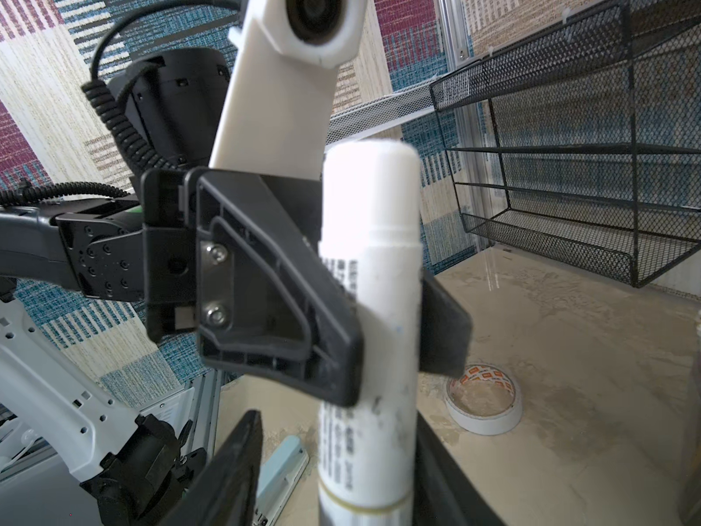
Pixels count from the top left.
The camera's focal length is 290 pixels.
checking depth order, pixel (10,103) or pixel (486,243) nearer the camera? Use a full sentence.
Depth-wise, of pixel (10,103) and pixel (486,243), the nearer is pixel (10,103).

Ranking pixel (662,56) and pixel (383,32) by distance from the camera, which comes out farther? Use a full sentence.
When pixel (662,56) and pixel (383,32) are compared by camera distance, the farther is pixel (383,32).

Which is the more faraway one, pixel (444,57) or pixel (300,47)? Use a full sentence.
Between pixel (300,47) and pixel (444,57), the one that lies farther from the camera is pixel (444,57).

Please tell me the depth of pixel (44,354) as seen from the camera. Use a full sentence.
The camera is separated from pixel (44,354) by 29.1 cm.

